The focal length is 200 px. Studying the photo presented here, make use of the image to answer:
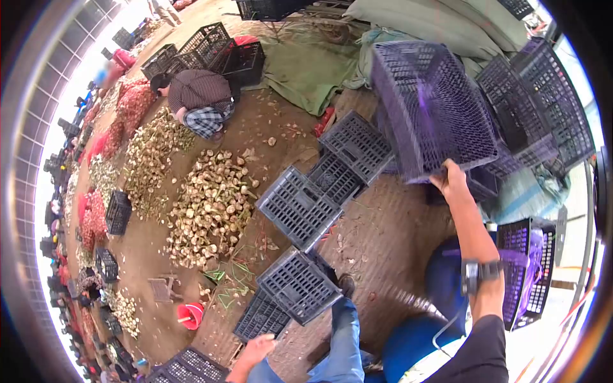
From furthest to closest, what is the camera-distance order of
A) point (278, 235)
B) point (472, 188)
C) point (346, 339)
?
1. point (278, 235)
2. point (472, 188)
3. point (346, 339)

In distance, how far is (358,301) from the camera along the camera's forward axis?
1.062 metres

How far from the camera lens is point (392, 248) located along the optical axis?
1.110 meters

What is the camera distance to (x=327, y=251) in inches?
45.20

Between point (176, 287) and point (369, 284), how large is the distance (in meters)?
1.589

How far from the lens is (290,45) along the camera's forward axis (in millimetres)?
1631

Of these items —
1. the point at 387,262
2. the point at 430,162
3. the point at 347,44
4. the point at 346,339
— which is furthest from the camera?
the point at 347,44

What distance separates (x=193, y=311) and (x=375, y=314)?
1307mm

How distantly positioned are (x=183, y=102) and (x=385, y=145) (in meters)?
1.344

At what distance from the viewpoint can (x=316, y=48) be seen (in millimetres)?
1608

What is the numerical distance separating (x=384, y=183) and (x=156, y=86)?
5.732ft

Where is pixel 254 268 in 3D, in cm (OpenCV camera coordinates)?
(-35.9, 45.9, 115.7)

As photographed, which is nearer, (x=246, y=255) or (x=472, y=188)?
(x=472, y=188)

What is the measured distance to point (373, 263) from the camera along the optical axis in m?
1.106

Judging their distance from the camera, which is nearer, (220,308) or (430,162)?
(430,162)

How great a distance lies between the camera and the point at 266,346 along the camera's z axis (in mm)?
433

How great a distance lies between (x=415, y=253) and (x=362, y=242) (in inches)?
14.88

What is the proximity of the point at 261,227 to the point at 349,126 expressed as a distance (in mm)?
799

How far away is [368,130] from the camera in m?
0.803

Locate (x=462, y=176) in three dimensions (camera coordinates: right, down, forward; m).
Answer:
(0.362, -0.047, 0.364)

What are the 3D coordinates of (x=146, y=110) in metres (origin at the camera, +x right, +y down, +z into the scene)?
(-2.081, -1.094, 1.649)

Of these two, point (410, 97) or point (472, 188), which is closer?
point (410, 97)

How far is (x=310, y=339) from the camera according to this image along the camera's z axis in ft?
3.458
